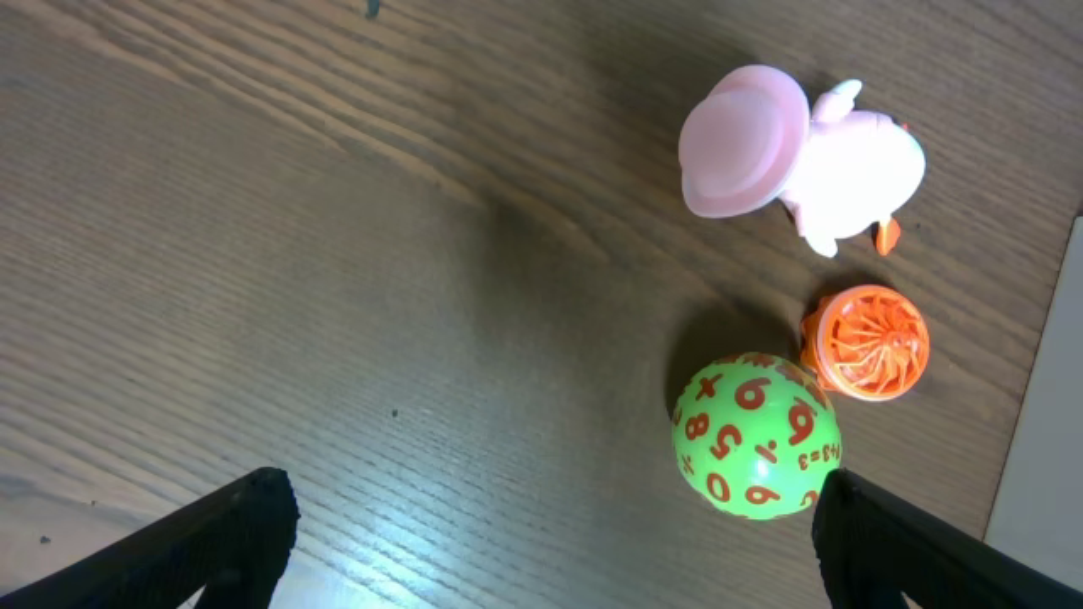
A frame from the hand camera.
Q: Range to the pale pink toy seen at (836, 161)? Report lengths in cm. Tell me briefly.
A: It's about 23.5 cm away.
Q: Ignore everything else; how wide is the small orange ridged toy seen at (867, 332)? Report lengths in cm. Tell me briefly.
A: 5.4 cm, roughly.
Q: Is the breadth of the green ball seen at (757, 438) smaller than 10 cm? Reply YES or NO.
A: YES.
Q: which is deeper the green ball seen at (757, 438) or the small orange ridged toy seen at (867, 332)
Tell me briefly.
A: The small orange ridged toy is the more distant one.
